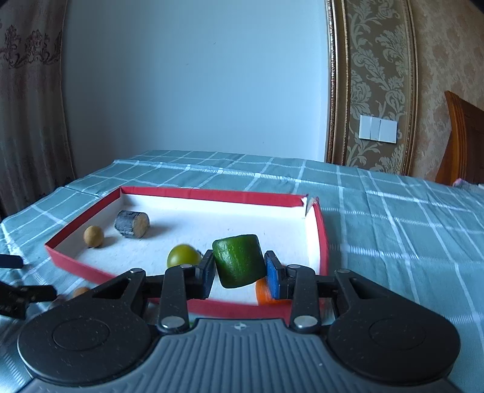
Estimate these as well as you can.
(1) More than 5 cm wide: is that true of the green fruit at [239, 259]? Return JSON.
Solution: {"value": false}
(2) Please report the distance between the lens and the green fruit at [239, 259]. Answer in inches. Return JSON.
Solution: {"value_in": 4.7}
